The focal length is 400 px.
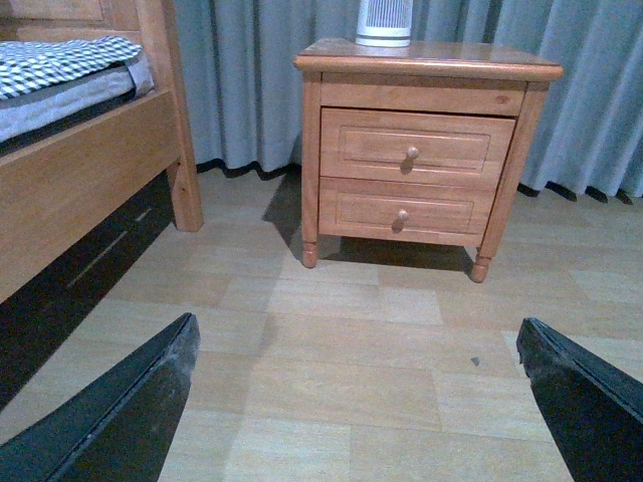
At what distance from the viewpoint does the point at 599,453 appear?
7.6 centimetres

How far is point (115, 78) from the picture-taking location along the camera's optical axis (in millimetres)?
719

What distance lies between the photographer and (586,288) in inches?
36.82

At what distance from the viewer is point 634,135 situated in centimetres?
115.5

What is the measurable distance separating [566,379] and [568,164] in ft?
4.758

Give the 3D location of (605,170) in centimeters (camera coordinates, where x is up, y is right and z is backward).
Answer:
(24.4, 90.3, -126.2)

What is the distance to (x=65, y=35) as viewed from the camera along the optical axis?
80.8cm

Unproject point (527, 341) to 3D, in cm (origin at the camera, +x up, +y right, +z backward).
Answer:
(-2.3, 5.0, -9.7)

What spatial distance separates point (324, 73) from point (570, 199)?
3.497ft

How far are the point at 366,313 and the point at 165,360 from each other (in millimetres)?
786

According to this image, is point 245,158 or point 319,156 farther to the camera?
point 245,158

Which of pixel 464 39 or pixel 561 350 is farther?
pixel 464 39

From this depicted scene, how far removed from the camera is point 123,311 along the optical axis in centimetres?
82.7

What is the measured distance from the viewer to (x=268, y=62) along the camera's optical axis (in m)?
1.119

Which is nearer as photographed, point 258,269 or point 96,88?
point 96,88

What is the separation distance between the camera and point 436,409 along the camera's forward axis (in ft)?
2.122

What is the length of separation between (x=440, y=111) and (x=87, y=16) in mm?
729
